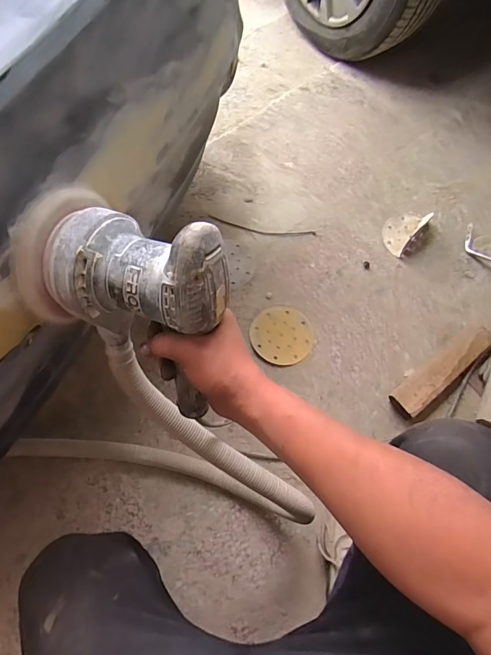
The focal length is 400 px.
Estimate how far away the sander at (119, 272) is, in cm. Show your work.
Endpoints: (10, 241), (229, 294)
True span ≈ 23.0 cm
Apparent span = √((229 − 10)² + (294 − 241)²) = 225 px
Distance = focal length × true span / apparent span = 400 × 23.0 / 225 = 40.9 cm
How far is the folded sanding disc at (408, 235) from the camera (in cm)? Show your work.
Endpoints: (382, 228), (429, 228)
True span ≈ 11.9 cm
Apparent span = 429 − 382 = 47 px
Distance = focal length × true span / apparent span = 400 × 11.9 / 47 = 101.3 cm
